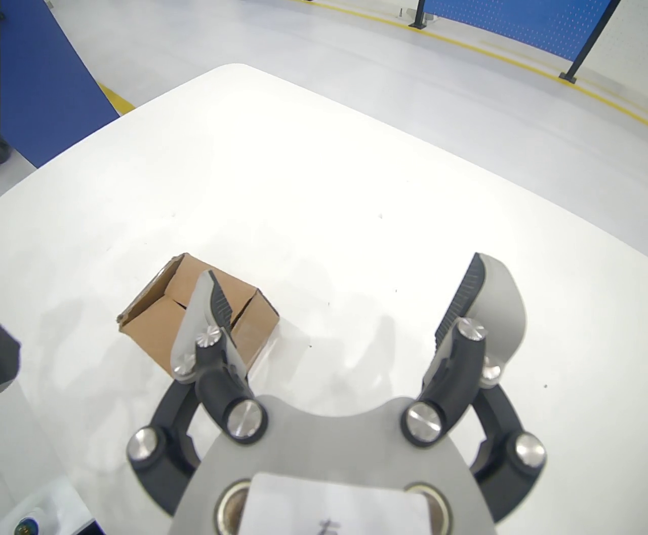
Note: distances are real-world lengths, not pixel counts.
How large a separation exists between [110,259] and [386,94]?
192.3cm

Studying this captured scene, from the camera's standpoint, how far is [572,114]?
1640 millimetres

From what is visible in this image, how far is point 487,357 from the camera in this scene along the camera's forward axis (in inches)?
2.88

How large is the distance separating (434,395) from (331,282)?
0.706 ft

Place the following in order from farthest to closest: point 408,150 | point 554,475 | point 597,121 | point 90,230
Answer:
point 597,121 → point 408,150 → point 90,230 → point 554,475

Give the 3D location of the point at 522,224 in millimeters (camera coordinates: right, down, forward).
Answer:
(261, -33, 325)

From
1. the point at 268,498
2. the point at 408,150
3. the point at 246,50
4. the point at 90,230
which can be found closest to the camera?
the point at 268,498

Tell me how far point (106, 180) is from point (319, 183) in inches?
12.98

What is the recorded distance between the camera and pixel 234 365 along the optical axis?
8.0 centimetres

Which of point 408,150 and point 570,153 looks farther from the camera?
point 570,153

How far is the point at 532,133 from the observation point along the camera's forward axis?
1500mm

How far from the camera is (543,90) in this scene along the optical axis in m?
1.803

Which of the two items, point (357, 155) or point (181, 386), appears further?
point (357, 155)

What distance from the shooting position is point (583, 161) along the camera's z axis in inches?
54.05

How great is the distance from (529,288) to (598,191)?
1611 mm

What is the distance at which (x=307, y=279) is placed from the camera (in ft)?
0.915

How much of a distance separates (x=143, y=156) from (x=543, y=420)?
61.4 centimetres

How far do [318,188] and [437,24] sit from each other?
3259 millimetres

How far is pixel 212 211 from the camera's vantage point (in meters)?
0.327

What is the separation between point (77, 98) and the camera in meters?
0.844

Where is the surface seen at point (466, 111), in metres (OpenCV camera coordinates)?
(0.915, -0.925, 1.613)

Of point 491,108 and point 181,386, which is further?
point 491,108

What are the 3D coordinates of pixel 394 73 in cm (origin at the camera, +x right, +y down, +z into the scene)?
(50.6, -137.1, 187.3)
